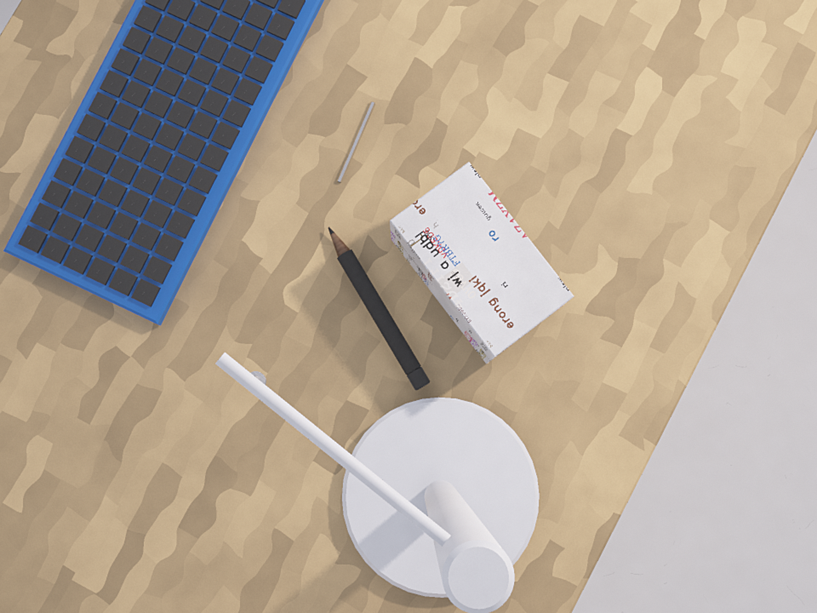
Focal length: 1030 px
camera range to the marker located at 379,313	77 cm
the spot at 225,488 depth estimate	77 cm
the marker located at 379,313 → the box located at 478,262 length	10 cm
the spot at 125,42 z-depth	79 cm
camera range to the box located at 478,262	71 cm
